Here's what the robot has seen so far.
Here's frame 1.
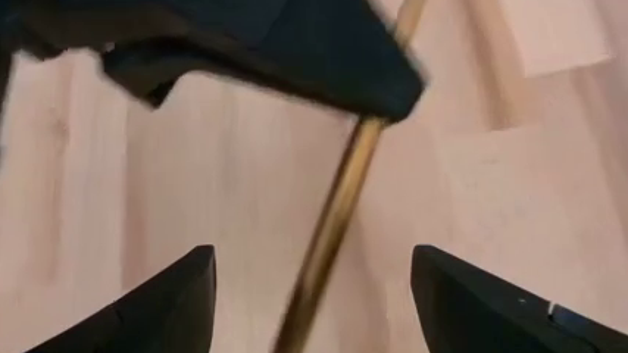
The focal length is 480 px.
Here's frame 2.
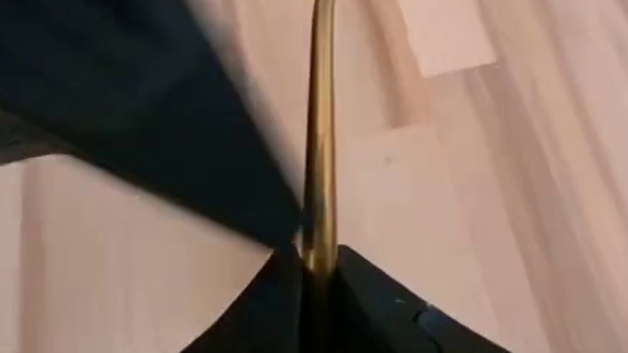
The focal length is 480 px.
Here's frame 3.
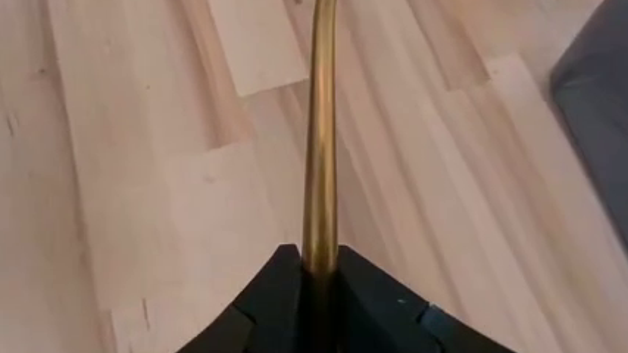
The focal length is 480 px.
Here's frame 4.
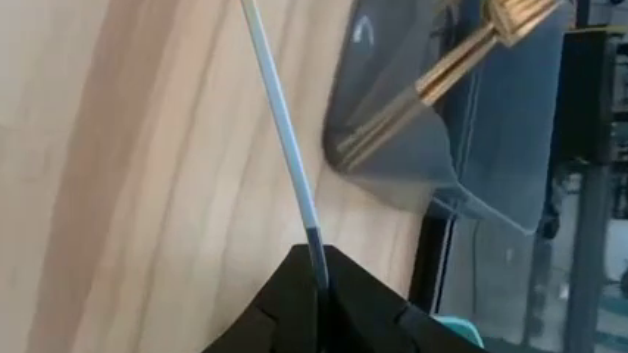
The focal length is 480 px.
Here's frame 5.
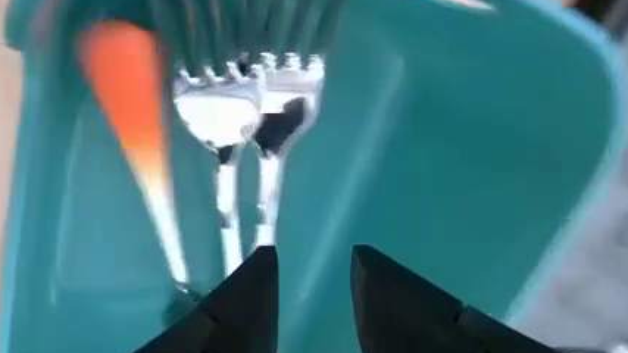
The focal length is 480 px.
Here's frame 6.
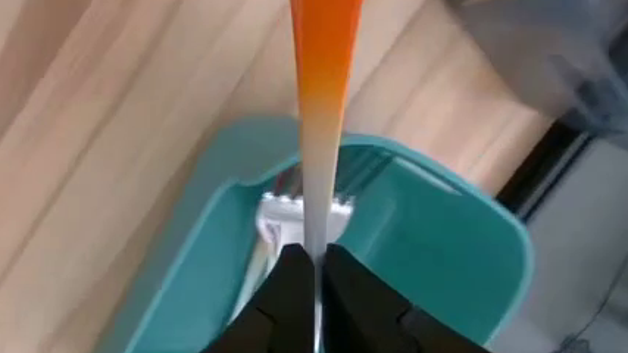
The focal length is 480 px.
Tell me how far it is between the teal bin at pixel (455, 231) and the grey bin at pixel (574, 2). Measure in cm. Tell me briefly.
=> ~10.4 cm
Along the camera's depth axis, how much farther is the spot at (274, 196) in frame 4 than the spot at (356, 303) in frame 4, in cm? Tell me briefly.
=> 17.4 cm behind.
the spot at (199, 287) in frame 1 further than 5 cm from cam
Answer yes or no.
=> Yes.
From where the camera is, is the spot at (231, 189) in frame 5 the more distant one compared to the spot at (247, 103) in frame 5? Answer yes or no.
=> Yes.
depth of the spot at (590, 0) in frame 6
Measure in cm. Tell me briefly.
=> Around 16.5 cm.
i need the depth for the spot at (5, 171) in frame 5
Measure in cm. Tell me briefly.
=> About 14.0 cm from the camera.
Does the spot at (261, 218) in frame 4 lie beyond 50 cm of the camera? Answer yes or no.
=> No.
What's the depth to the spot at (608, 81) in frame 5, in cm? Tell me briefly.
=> I'd estimate 11.6 cm.
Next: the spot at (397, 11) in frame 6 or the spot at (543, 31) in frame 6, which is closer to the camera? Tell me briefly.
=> The spot at (543, 31) in frame 6 is nearer the lens.
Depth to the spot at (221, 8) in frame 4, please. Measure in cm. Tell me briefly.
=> Around 22.0 cm.
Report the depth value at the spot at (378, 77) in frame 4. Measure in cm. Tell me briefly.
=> 27.1 cm, roughly.
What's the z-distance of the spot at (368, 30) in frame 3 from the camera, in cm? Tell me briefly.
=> 28.2 cm, roughly.
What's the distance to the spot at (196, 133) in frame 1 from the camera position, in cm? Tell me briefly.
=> Looks like 28.7 cm.
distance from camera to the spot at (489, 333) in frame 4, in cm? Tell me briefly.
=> Roughly 271.5 cm from the viewpoint.
